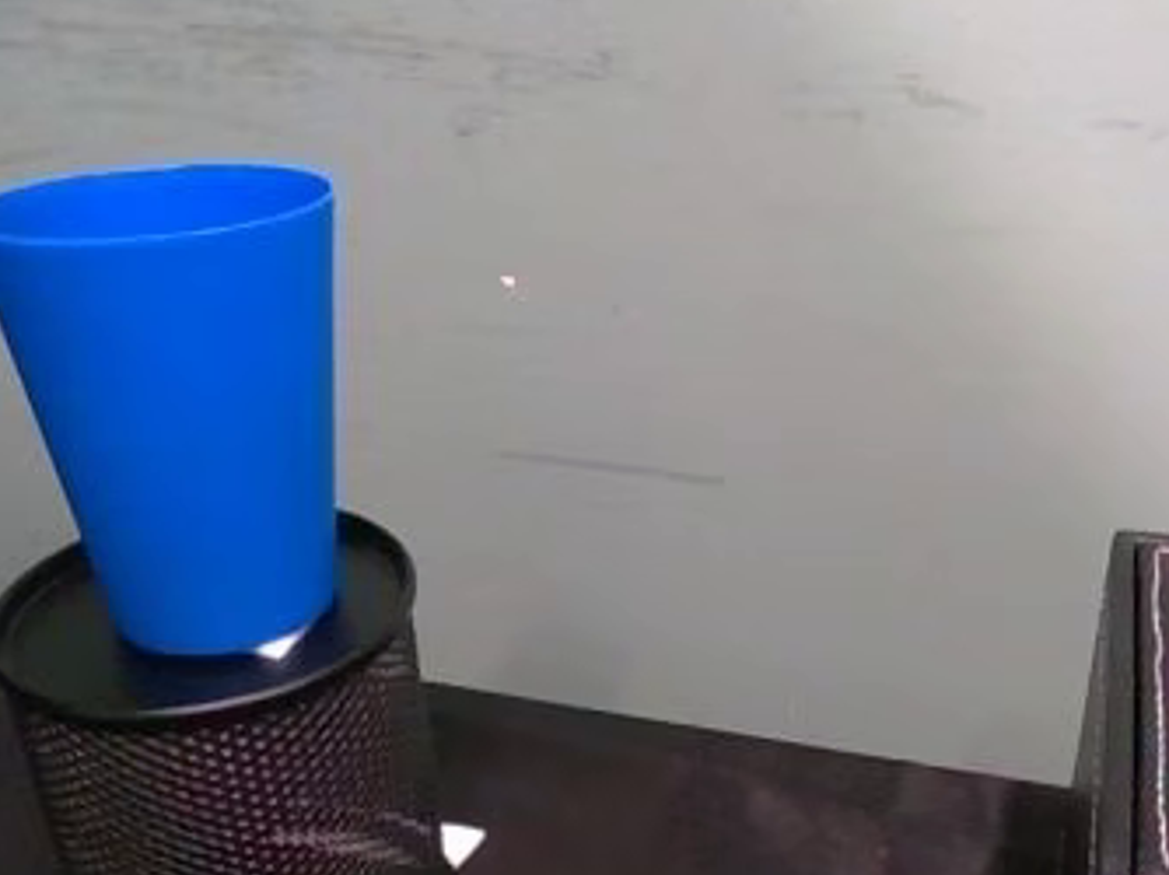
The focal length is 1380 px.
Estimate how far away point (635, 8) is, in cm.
57.5
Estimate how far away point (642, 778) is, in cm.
38.1
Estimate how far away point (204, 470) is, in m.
0.24
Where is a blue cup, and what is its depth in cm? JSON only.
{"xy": [159, 295], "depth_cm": 21.9}
